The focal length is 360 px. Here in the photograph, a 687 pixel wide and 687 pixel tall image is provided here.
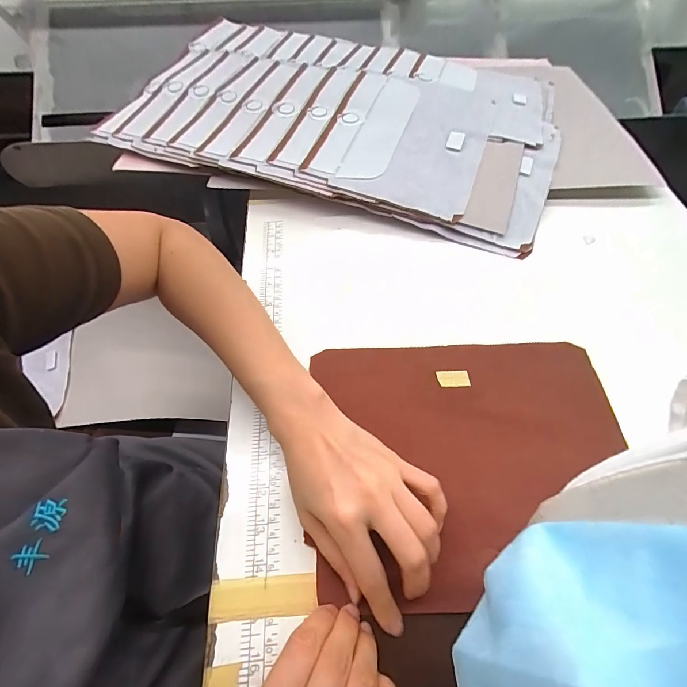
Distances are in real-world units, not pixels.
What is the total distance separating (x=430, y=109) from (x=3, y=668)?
63.9cm

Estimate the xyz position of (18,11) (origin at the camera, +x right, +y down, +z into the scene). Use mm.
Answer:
(-671, -686, 749)

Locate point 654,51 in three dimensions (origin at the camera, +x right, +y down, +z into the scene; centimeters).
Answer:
(60.5, -56.8, 70.5)

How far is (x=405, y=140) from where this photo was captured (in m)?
0.452

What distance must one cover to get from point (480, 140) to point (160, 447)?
1.823ft

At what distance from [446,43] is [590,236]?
52.9 centimetres

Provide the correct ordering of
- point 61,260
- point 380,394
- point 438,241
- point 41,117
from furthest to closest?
point 41,117 → point 438,241 → point 380,394 → point 61,260

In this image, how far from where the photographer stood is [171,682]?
0.318m

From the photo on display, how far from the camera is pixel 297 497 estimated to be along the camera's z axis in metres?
0.240

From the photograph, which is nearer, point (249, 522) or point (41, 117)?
point (249, 522)

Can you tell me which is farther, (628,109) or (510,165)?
(628,109)

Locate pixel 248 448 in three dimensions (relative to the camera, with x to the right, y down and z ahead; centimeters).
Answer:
(-7.7, 8.5, 29.5)

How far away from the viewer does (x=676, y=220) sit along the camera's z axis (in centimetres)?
41.3

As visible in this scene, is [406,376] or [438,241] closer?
[406,376]

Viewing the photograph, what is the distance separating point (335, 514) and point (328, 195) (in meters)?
0.344

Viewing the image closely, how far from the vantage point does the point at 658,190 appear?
43.8 centimetres

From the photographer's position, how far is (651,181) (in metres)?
0.434

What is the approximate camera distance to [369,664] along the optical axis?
0.192 meters

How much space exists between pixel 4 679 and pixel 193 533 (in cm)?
20.8

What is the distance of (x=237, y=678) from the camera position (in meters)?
0.217

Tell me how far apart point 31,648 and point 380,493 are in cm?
20.4

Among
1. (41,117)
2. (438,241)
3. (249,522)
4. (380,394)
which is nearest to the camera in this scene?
(249,522)

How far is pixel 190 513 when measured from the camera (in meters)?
0.404
